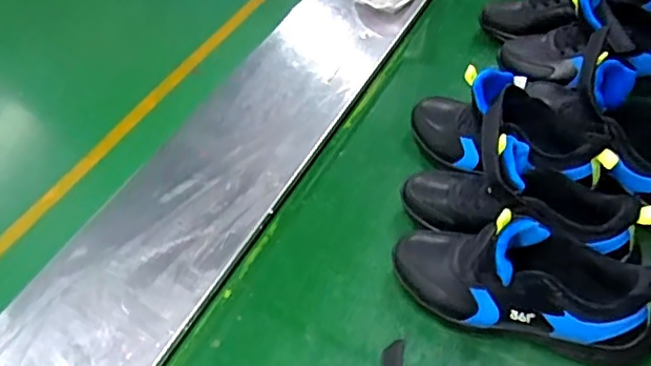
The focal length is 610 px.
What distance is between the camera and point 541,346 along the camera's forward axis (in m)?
0.684

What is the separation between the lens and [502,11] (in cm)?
104.6

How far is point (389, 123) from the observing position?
3.267ft

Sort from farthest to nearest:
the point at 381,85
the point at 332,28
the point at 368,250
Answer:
the point at 332,28 > the point at 381,85 > the point at 368,250

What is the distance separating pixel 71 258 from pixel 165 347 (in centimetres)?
23.3

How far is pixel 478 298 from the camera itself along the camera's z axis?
679 mm

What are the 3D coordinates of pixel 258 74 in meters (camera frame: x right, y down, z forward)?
(-0.122, -0.202, 1.121)

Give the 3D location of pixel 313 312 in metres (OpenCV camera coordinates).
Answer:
(-0.014, 0.163, 0.785)

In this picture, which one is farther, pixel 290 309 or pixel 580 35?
pixel 580 35

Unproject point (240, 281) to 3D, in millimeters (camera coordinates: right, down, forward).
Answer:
(-112, 130, 833)

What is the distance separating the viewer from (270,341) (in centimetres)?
76.8

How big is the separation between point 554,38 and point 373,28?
14.11 inches

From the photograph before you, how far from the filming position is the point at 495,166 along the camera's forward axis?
2.254 ft

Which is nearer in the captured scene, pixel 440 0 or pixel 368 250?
pixel 368 250

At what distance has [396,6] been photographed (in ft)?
3.779

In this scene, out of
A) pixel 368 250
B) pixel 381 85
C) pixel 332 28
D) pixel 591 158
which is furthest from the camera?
pixel 332 28

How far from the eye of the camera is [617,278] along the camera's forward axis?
2.077 feet

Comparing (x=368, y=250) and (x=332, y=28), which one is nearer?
(x=368, y=250)

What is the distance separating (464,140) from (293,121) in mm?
289

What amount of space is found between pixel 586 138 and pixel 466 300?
10.04 inches

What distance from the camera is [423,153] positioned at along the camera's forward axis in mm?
915

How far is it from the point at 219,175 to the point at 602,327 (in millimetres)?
568

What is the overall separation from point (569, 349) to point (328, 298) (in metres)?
0.294
